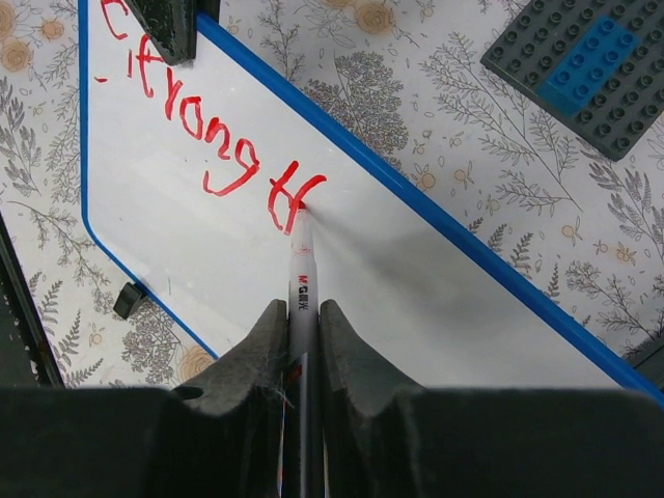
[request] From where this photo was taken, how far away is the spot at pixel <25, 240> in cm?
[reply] 35.1 cm
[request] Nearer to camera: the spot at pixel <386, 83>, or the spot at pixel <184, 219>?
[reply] the spot at pixel <184, 219>
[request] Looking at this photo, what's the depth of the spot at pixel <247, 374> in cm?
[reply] 8.4 cm
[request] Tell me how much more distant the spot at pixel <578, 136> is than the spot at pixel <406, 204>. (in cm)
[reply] 18.6 cm
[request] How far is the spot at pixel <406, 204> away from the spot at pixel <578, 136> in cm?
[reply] 25.5 cm
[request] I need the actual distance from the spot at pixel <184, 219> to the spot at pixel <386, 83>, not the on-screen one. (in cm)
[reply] 20.4 cm
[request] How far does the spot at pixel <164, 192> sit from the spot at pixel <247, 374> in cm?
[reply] 18.3 cm
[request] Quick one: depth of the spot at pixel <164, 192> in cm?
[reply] 24.1 cm
